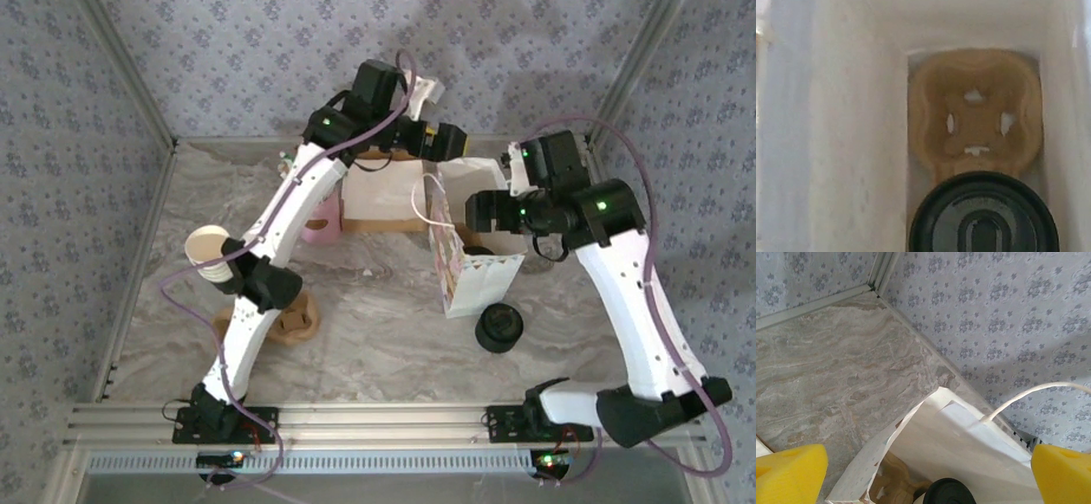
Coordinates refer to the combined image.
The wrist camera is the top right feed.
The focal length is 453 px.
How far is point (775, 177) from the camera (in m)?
0.165
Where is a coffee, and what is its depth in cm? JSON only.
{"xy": [982, 247], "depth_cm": 25.8}
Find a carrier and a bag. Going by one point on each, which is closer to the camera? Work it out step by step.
Carrier: at (974, 110), depth: about 40.8 cm
Bag: at (820, 153), depth: about 20.9 cm
Comparison: 20.9 < 40.8
Closer to the camera: bag
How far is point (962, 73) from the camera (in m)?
0.381
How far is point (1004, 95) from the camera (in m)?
0.394
